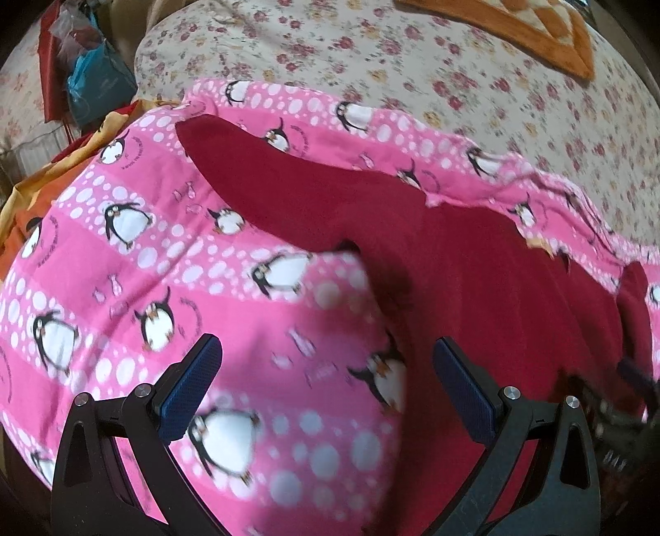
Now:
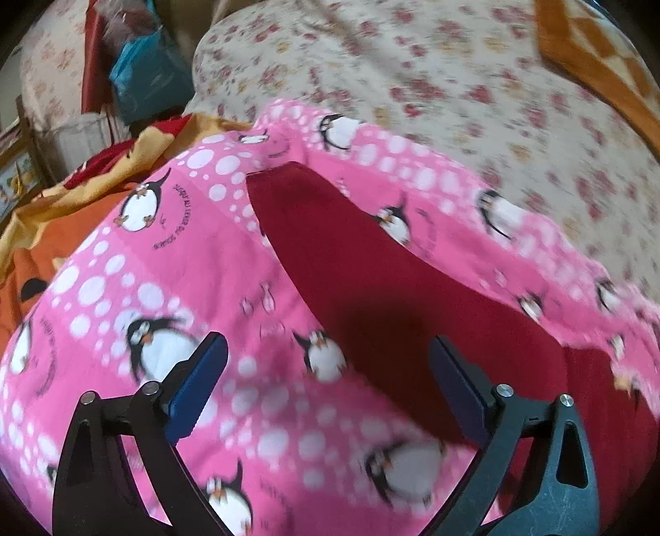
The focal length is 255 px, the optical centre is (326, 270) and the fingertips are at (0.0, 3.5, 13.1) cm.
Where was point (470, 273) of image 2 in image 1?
[341, 161]
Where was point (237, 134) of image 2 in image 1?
[170, 106]
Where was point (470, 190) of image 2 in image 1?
[330, 105]
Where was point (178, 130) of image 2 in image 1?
[130, 112]
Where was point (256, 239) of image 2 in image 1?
[183, 159]
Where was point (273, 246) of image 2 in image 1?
[193, 162]
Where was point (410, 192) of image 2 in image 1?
[285, 117]
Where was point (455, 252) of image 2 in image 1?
[325, 149]
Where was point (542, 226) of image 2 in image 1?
[394, 117]
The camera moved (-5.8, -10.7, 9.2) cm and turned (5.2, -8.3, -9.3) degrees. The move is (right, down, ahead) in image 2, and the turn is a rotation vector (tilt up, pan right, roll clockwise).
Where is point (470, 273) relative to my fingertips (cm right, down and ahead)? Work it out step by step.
Same point in image 1: (341, 161)
Lens distortion: too large to triangulate
Estimated depth ≈ 22.4 cm
Right of the camera ≈ 14.2 cm
Down from the camera ≈ 0.3 cm
From the fingertips = (right, down, depth) − fingertips = (14.2, 0.3, 22.4) − (0.0, 3.5, 13.1) = (14.2, -3.2, 9.3) cm
If I closed now, would that point be between the fingertips? no
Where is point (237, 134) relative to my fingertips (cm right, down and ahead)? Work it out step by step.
Same point in image 1: (170, 106)
Lens distortion: too large to triangulate
Estimated depth ≈ 22.7 cm
Right of the camera ≈ -9.2 cm
Down from the camera ≈ -14.2 cm
From the fingertips = (right, down, depth) − fingertips = (-9.2, -14.2, 22.7) − (0.0, 3.5, 13.1) = (-9.2, -17.7, 9.6) cm
If I closed now, would that point be between the fingertips? no
